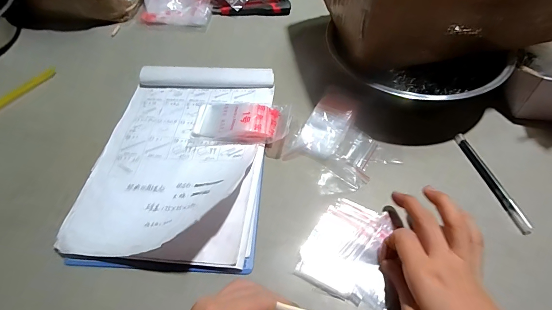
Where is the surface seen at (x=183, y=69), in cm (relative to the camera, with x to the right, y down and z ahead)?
(-14.8, -13.6, 50.3)

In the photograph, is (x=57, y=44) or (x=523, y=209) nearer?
(x=523, y=209)

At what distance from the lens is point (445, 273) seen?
0.883 feet

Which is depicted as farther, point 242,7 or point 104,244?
point 242,7

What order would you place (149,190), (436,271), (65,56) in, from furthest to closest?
(65,56)
(149,190)
(436,271)

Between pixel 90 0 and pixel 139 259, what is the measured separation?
0.502 m

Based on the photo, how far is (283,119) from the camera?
0.439 meters

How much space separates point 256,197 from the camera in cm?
38.6

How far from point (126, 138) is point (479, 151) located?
1.557 ft

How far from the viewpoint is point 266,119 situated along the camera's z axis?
432 mm

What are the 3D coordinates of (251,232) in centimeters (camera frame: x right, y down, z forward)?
(-2.7, 8.9, 36.0)

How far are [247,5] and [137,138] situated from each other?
35.3cm

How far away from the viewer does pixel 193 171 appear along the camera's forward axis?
40.9cm

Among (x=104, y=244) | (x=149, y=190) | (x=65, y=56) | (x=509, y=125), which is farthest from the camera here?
(x=65, y=56)

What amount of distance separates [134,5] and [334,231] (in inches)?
23.07

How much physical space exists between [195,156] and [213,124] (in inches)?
1.99

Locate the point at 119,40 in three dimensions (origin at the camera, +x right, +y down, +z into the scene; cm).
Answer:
(-29.8, -21.8, 60.1)

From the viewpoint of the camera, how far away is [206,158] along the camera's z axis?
1.379 ft

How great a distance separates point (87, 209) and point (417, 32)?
44.8 cm

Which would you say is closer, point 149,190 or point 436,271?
point 436,271

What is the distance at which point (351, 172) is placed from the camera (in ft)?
1.330

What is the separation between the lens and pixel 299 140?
1.408ft

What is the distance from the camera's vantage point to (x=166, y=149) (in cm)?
43.1
